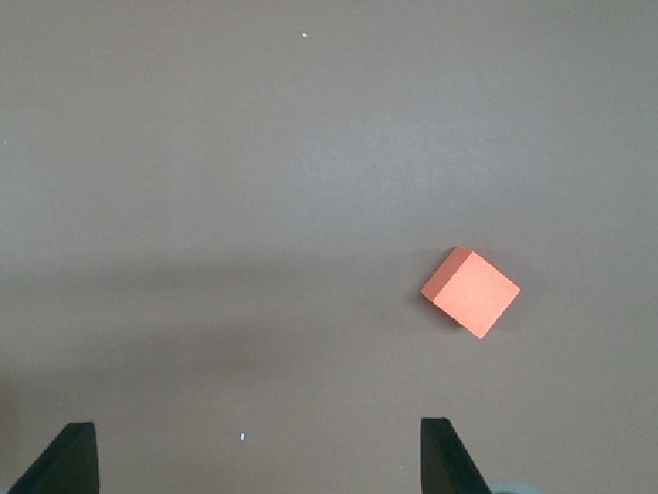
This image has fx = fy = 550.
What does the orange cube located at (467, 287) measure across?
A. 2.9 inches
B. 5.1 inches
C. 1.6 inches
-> A
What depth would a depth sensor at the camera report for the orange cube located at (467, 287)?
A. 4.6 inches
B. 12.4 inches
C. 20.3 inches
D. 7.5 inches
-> C
